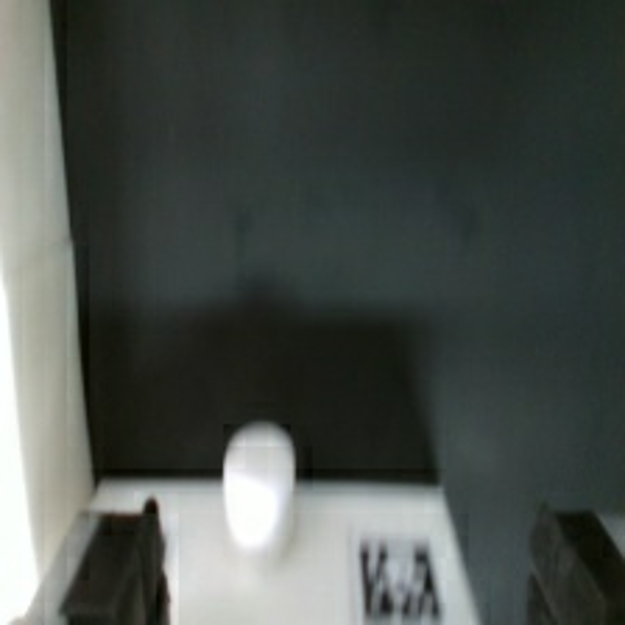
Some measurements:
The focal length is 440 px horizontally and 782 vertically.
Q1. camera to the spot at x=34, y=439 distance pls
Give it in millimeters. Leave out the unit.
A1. 116

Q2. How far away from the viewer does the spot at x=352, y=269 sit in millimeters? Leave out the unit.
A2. 134

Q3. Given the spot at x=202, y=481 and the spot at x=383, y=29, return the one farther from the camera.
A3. spot at x=202, y=481

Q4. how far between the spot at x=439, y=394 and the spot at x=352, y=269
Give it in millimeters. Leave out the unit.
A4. 36

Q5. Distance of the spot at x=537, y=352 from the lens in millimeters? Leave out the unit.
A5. 137

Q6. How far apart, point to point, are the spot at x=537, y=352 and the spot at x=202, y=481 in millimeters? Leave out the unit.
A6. 110

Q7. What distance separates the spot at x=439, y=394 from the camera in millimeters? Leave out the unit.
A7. 140

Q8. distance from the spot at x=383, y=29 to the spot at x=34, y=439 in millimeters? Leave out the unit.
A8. 113

